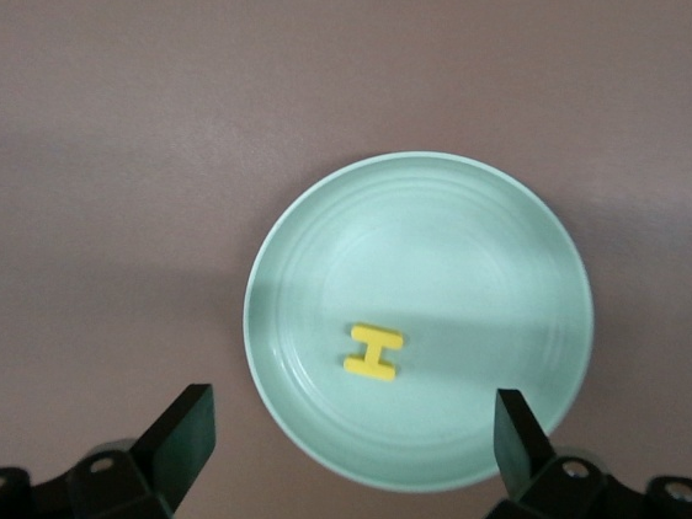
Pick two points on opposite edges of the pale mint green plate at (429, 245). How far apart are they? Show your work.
Physical size ~ 19.9 cm
Edge pixels: (278, 423), (555, 216)
Apparent size = sqrt((555 - 278)**2 + (423 - 216)**2) = 346 px
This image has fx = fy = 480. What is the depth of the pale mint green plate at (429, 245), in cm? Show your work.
Distance from the camera = focal length * physical size / apparent size = 480 * 19.9 / 346 = 27.6 cm
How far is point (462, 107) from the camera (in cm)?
28.7
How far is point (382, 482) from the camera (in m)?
0.282
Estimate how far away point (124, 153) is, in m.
0.291
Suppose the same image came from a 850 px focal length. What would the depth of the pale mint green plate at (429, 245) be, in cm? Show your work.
Distance from the camera = focal length * physical size / apparent size = 850 * 19.9 / 346 = 48.9 cm
